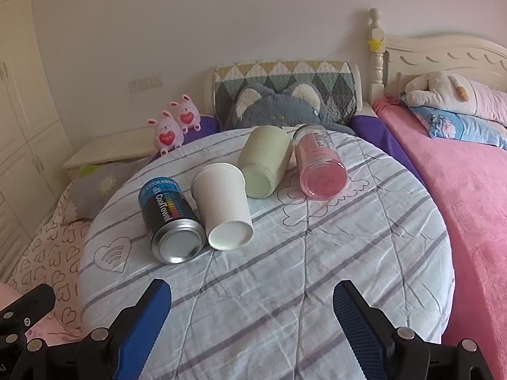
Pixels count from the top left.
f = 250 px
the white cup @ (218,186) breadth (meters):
0.057
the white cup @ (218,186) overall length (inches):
4.2
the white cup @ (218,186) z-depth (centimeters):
29.0
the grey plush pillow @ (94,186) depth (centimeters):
106.3
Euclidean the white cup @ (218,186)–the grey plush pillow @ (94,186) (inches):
42.3
